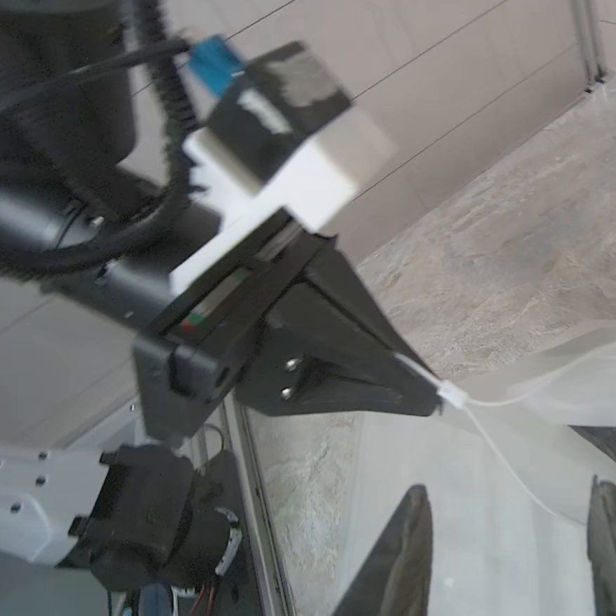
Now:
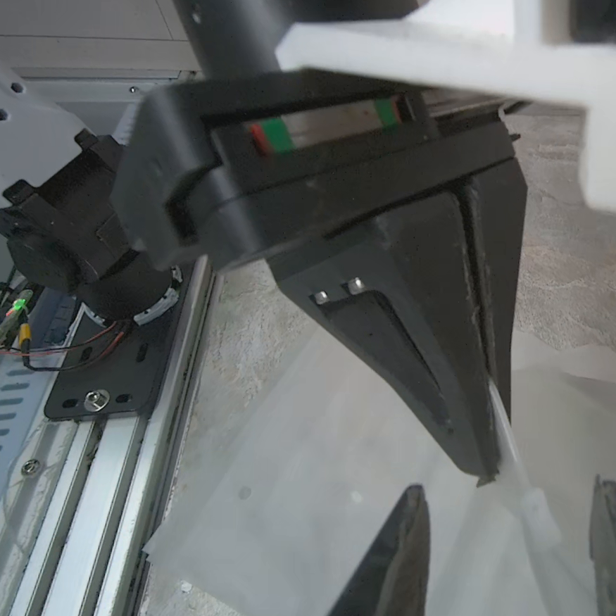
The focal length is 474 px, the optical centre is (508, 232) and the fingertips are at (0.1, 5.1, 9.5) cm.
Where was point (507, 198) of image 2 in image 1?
[333, 264]
